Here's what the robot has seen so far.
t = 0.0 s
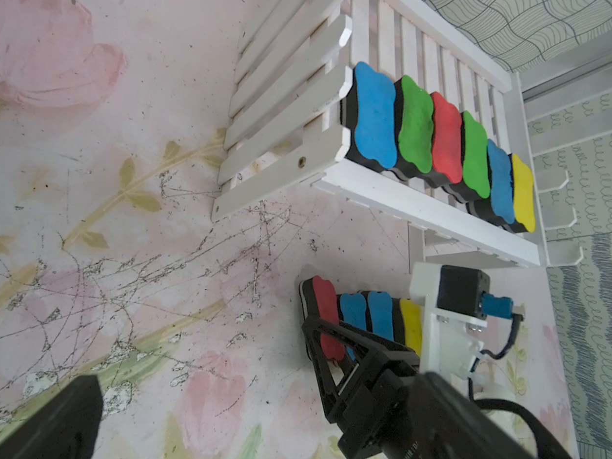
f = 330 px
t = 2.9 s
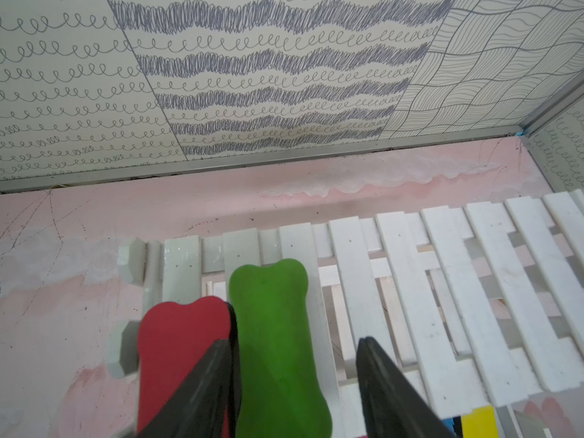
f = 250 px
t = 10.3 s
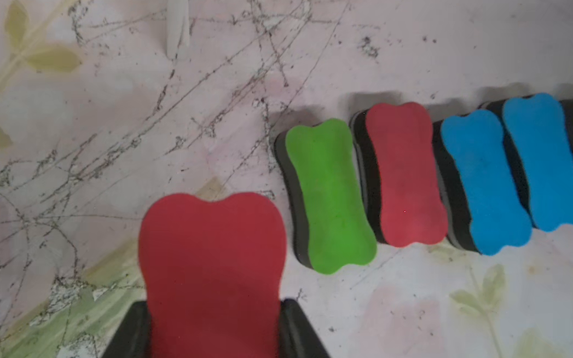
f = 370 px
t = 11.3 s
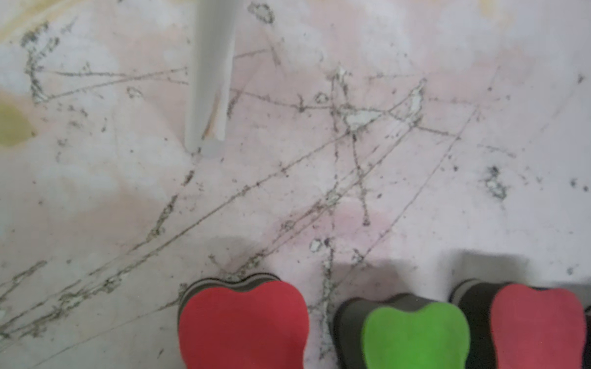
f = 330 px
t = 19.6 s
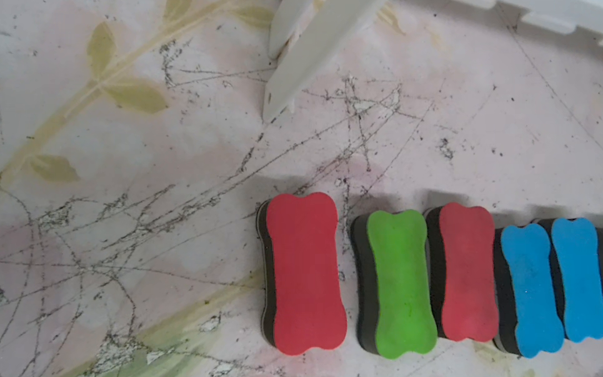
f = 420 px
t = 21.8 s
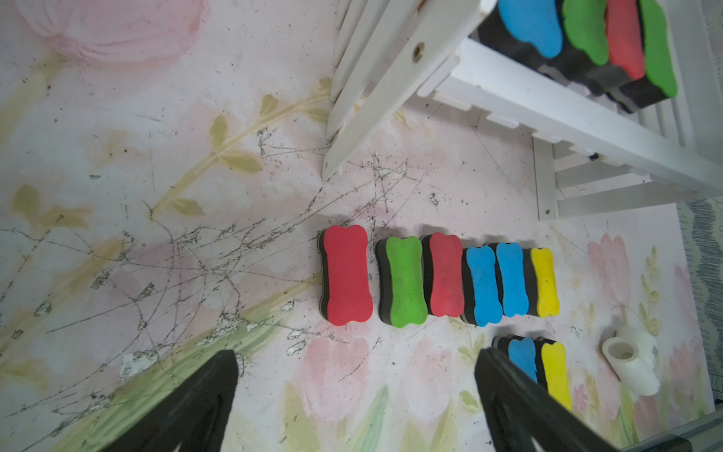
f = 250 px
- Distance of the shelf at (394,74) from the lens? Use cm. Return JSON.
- {"value_cm": 11.3}
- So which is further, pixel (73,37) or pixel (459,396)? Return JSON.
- {"value": "pixel (459,396)"}
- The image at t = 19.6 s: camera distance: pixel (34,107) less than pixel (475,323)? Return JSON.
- {"value": true}
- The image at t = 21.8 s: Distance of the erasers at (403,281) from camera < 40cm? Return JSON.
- {"value": true}
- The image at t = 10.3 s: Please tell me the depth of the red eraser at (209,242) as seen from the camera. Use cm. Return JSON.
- {"value_cm": 9.3}
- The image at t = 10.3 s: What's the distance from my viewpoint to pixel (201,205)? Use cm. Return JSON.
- {"value_cm": 9.4}
